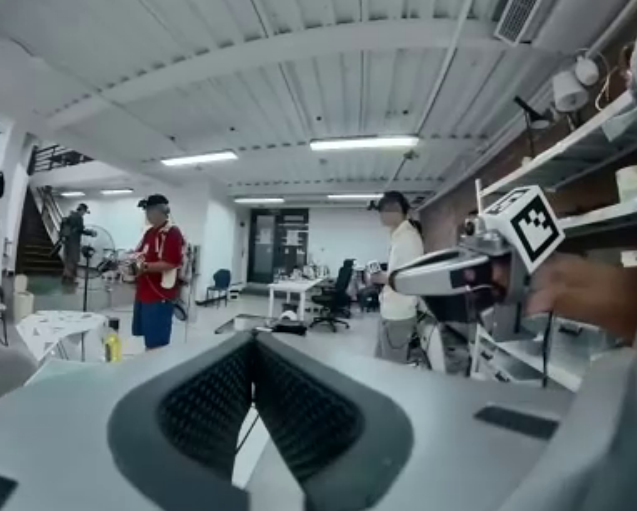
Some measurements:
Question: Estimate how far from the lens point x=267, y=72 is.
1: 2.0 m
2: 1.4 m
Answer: 1

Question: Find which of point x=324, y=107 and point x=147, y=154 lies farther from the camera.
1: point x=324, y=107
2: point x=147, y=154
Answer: 2

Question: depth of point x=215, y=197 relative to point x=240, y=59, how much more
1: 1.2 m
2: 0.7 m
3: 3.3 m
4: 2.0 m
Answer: 3

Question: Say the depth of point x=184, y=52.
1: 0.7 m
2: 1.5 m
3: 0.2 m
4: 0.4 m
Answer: 2

